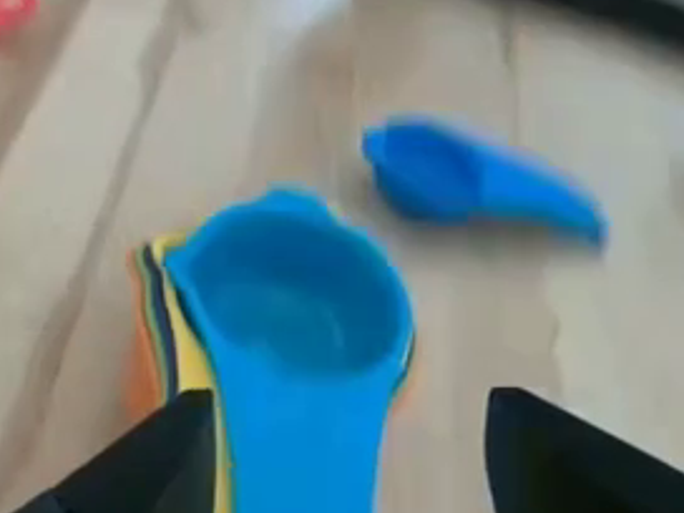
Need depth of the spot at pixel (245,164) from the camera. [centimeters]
About 35.4 cm.
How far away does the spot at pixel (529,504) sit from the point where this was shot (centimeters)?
Roughly 9.3 cm from the viewpoint.
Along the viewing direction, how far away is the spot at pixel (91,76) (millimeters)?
361 mm.
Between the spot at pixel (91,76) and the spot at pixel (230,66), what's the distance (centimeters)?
Somewhere around 7.1 cm.
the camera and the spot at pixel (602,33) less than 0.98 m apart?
Yes.
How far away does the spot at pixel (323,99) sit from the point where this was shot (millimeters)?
About 409 mm.
